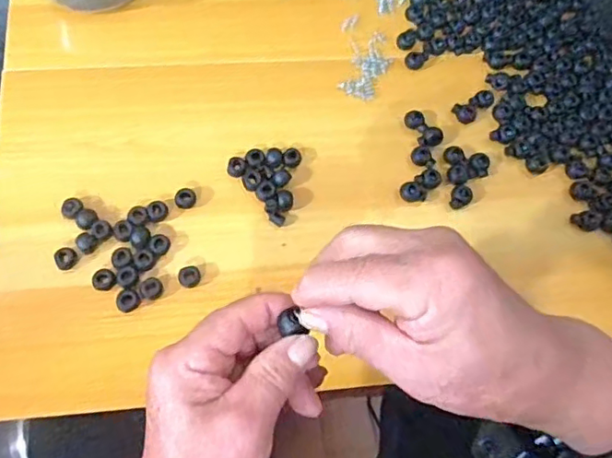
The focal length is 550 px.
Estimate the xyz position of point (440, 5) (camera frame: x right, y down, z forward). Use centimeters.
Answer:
(13.4, -22.6, 55.7)

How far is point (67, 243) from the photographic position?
1.409 ft

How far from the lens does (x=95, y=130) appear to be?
1.526 feet

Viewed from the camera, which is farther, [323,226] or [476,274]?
[323,226]

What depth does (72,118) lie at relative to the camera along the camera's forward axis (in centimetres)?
46.2

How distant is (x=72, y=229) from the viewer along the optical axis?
435 mm

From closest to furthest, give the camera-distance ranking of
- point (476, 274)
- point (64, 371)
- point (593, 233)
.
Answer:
point (476, 274), point (64, 371), point (593, 233)

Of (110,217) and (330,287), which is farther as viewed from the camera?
(110,217)

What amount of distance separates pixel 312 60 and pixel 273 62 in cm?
3.9

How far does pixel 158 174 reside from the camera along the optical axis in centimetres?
46.5

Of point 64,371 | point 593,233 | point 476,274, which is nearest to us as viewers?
point 476,274

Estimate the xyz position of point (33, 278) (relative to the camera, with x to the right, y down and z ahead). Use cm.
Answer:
(-21.6, 4.0, 41.9)

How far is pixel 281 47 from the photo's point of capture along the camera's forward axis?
1.686ft

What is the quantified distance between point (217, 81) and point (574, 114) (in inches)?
13.09

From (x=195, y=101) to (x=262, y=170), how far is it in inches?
3.56

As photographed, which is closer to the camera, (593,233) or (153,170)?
(153,170)

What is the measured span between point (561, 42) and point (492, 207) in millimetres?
192

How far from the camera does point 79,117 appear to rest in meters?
0.464

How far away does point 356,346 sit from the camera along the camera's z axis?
27.7 centimetres

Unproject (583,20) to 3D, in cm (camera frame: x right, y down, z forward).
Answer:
(27.7, -21.2, 57.5)

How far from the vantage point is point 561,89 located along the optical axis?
54.6 centimetres

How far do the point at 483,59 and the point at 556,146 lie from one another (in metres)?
0.106

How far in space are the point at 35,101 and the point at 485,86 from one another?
16.41 inches
